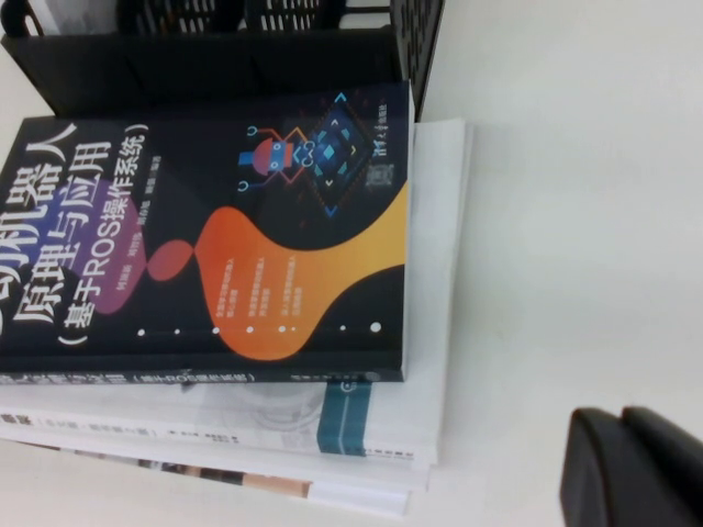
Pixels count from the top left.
(1) Give me the range from the camera to the surface at (156, 102). Report lengths in m.
Solution: 0.427 m
(2) So how much further back is the surface at (84, 130) than the surface at (207, 317), then? Report lengths in m.
Solution: 0.091 m
(3) distance camera the surface at (326, 132)
Report lengths in m.
Solution: 0.367 m
(4) Say how far the surface at (156, 102) is from the surface at (618, 205). Report lengths in m.
Solution: 0.287 m
(5) Looking at this photo, what's the depth of the surface at (244, 156)? Report lengths in m.
Solution: 0.370 m
